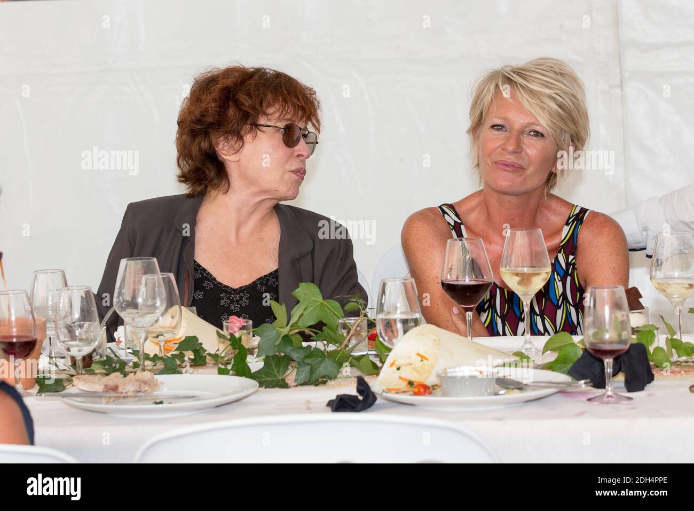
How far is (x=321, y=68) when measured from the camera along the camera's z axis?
3.73m

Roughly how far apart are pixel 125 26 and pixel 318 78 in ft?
3.35

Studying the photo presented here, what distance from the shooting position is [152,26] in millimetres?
3793

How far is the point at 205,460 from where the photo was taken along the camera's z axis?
2.81 feet

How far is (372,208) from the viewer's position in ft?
12.5

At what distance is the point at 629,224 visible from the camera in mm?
2463

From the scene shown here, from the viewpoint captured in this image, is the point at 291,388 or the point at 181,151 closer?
the point at 291,388

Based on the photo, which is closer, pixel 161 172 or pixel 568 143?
pixel 568 143

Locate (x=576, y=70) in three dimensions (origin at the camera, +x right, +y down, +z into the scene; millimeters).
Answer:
(1102, -889, 3602)

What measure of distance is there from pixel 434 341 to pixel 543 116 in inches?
53.4

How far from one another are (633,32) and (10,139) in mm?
3151

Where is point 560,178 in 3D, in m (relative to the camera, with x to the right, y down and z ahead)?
(0.73, -0.26, 2.56)

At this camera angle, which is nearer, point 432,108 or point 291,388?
point 291,388

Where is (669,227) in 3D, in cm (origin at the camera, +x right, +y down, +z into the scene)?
(100, -9, 233)

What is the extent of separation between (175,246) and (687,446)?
185cm

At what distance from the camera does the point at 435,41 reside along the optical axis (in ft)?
12.1

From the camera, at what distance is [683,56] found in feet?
11.5

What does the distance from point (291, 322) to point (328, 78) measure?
251 cm

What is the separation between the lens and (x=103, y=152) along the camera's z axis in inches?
153

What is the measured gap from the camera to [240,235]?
268cm

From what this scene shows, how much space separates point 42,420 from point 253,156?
159 cm
